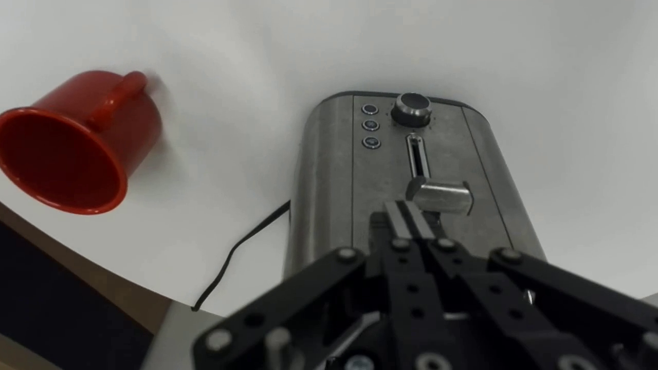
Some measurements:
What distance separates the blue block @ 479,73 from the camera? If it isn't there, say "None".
None
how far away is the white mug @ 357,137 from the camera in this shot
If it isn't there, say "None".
None
